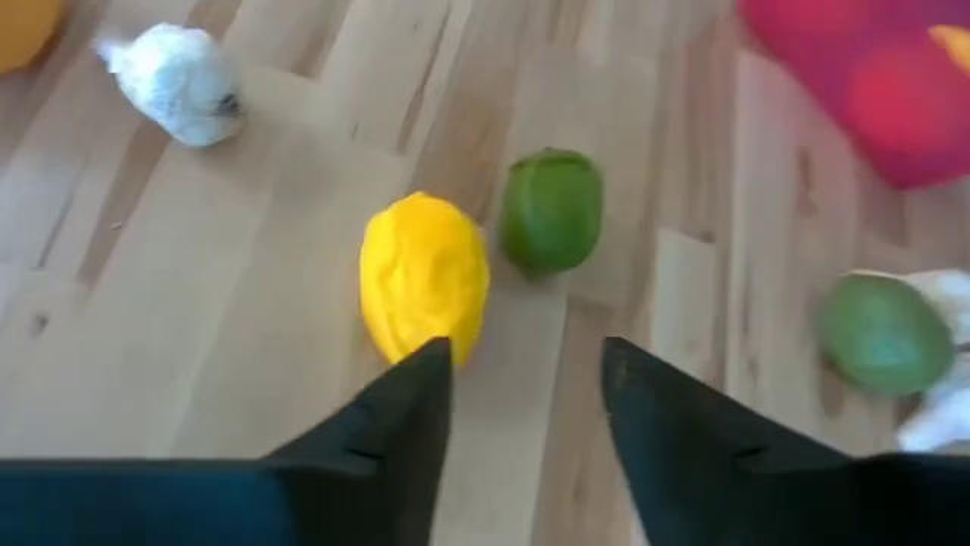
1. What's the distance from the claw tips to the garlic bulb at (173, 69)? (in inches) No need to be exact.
I estimate 6 inches.
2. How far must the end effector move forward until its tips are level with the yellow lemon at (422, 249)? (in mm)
About 63 millimetres, forward only.
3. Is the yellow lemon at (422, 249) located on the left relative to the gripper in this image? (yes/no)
Yes
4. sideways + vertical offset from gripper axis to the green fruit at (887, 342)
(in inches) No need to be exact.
It's 7 inches to the right and 2 inches down in the gripper's frame.
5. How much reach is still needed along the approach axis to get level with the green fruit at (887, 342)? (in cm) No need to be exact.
Around 11 centimetres to go.
